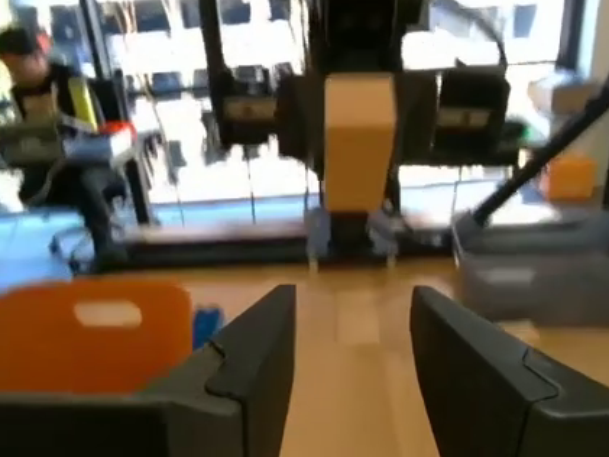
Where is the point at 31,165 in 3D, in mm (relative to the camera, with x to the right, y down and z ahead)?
(-1047, -241, 1794)

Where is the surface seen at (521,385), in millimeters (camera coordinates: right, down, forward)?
(29, 21, 62)

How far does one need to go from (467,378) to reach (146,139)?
2.26 metres

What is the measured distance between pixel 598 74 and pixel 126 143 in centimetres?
262.4

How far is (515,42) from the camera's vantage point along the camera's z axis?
9.934ft

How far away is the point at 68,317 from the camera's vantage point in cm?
40.2

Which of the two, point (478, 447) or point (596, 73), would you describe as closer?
point (478, 447)

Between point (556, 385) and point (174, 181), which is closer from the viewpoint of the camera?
point (556, 385)

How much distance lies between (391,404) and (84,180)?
6.347 feet

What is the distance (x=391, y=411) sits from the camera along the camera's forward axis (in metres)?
0.39

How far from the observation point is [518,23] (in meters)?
2.98

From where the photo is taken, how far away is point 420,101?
301mm

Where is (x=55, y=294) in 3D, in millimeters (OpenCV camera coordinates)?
(-210, 55, 396)

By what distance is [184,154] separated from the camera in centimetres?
324.6

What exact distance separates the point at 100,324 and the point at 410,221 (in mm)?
460

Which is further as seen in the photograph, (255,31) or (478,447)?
(255,31)

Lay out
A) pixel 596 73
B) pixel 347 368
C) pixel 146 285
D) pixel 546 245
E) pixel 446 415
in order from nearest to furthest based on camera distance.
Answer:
pixel 446 415 < pixel 146 285 < pixel 347 368 < pixel 546 245 < pixel 596 73

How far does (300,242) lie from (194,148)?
2.71m

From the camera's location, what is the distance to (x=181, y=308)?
38.0 cm

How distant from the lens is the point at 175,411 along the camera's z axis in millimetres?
39

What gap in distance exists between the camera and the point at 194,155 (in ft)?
10.65

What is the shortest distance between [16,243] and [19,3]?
1.51 meters

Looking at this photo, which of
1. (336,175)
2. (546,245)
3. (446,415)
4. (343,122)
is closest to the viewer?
(446,415)
